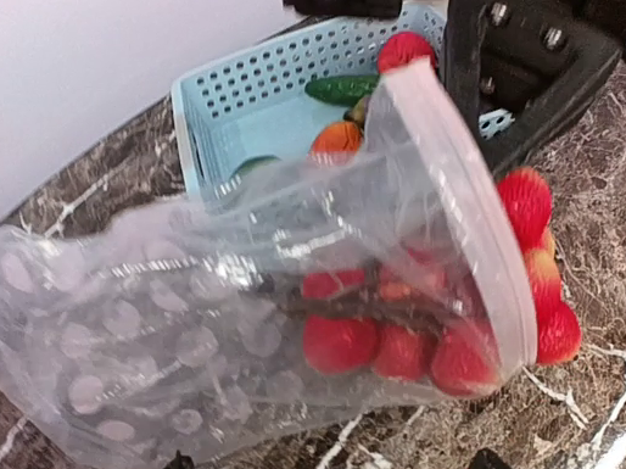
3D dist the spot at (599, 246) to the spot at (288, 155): 0.311 m.
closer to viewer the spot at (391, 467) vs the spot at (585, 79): The spot at (585, 79).
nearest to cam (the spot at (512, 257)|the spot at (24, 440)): The spot at (512, 257).
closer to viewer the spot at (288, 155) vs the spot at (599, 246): The spot at (599, 246).
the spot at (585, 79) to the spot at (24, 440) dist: 0.486 m.
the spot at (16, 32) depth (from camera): 0.377 m.
